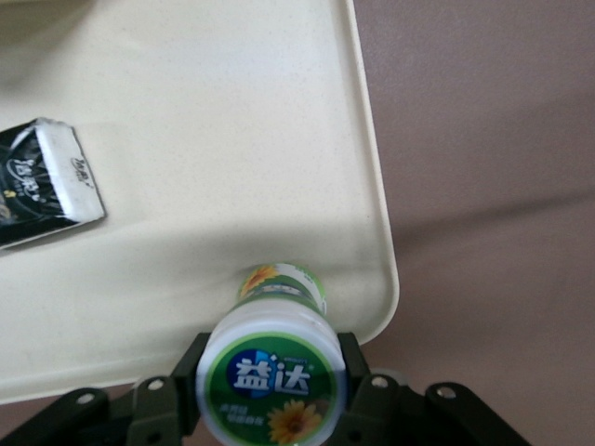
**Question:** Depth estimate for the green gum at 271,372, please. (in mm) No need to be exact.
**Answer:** 122

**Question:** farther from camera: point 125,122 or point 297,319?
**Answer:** point 125,122

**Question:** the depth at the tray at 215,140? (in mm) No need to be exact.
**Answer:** 195

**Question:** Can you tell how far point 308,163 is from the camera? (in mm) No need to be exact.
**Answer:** 195

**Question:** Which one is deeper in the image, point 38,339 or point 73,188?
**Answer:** point 38,339

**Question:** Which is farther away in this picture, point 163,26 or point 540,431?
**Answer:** point 540,431

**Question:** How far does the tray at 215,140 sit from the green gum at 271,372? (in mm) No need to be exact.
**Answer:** 126

